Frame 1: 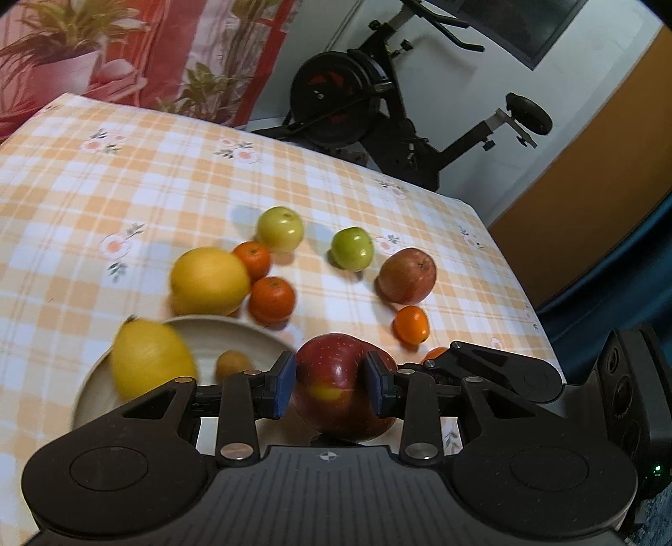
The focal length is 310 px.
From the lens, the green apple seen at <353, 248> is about 32.4cm away.
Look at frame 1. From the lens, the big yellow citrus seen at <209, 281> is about 21.0cm away.
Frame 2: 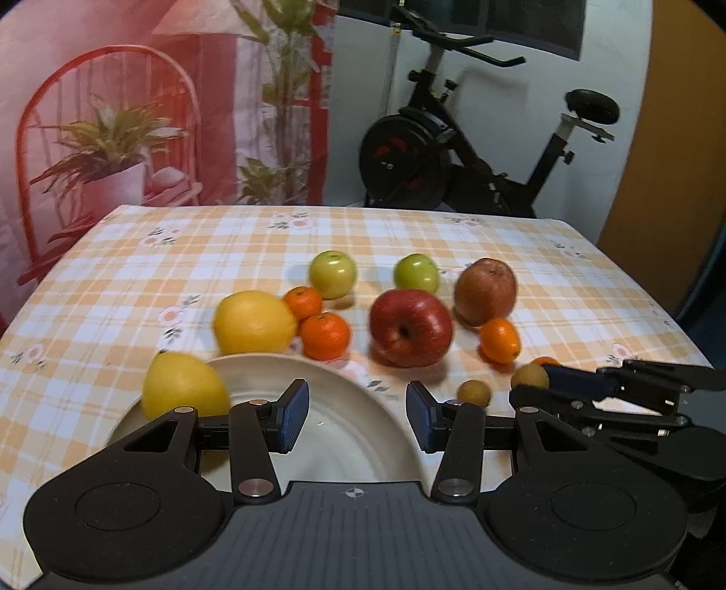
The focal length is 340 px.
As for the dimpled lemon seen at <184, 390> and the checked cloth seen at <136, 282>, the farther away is the checked cloth.
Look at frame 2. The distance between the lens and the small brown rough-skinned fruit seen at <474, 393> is 22.4cm.
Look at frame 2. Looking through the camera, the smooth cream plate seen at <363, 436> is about 20.9cm away.
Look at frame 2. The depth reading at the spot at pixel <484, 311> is 29.2cm.
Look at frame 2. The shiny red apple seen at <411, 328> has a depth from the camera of 24.2cm.
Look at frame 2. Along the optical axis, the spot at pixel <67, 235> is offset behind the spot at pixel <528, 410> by 35.1cm.
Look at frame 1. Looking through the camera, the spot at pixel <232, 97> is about 79.6cm away.
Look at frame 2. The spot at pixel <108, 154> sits 45.2cm from the camera.
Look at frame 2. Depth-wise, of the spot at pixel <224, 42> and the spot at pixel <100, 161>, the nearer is the spot at pixel <100, 161>.
